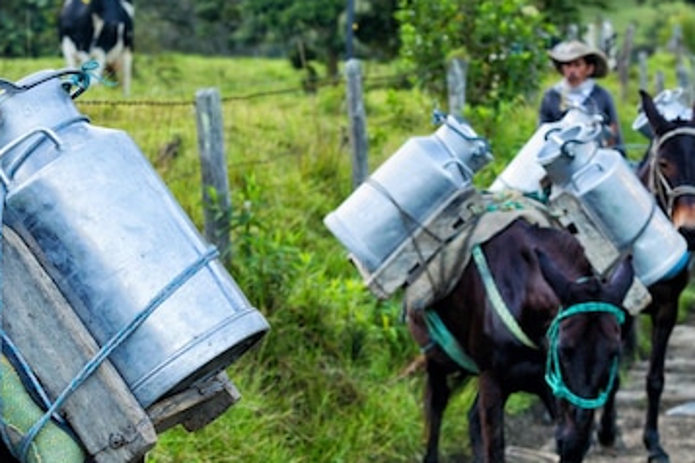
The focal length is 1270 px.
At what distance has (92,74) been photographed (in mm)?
3634

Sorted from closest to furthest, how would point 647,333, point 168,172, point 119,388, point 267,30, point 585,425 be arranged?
point 119,388
point 585,425
point 168,172
point 647,333
point 267,30

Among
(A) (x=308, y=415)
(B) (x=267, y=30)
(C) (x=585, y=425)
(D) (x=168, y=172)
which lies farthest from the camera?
(B) (x=267, y=30)

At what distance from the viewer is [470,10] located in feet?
42.9

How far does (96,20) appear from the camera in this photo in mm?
18554

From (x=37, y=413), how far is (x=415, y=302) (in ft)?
11.0

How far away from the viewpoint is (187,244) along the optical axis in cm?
338

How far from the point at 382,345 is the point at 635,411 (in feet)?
6.83

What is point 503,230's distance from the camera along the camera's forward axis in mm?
6385

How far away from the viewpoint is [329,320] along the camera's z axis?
7.81 m

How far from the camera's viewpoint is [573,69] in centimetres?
907

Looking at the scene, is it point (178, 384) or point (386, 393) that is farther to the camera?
point (386, 393)

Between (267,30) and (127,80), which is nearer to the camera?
(127,80)

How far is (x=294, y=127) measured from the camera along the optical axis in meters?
11.1

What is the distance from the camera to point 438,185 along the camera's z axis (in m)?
6.31

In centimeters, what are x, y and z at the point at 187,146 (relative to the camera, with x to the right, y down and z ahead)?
(-123, -65, 975)

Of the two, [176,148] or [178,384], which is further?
[176,148]

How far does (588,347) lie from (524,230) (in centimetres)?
86

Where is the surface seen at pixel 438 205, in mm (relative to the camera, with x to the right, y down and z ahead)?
(456, -132, 6346)

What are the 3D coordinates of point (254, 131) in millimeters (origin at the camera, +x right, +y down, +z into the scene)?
(-823, -883, 11116)

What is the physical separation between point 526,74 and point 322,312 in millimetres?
6076

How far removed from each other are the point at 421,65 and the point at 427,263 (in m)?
7.19

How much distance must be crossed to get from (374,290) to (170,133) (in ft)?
12.2
